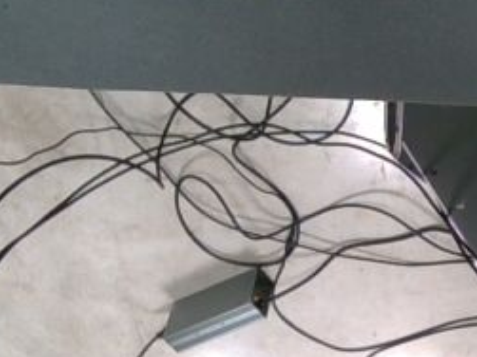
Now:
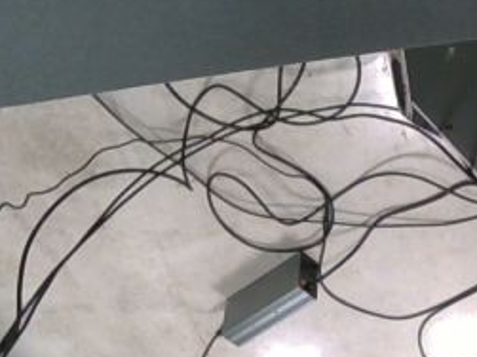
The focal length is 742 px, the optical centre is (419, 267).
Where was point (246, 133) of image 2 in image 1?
[227, 142]
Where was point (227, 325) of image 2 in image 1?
[169, 329]
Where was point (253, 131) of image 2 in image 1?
[235, 141]
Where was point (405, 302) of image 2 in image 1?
[353, 335]
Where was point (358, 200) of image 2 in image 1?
[325, 226]
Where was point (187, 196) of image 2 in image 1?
[155, 193]
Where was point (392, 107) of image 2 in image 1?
[377, 142]
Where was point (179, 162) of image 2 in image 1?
[155, 158]
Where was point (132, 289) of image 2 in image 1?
[78, 276]
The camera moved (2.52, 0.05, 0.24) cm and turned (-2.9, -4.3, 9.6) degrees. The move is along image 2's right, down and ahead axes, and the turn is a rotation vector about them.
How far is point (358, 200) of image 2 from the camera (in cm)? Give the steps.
Match in image 1: (325, 226)
Lens distortion: small
Corrected for the turn = (325, 226) rotated by (2.9, 4.3, -9.6) degrees = (372, 200)
Disparity in x = 372 - 358 = 14 px
Pixels from centre = 372 - 419 = -47 px
Depth = (focal length × move right - pixels from centre × move ahead) / disparity = (742 × 2.52 - (-47) × 0.24) / 14 = (1869.84 - (-11.28)) / 14 = 1881.12 / 14 = 134.4 cm
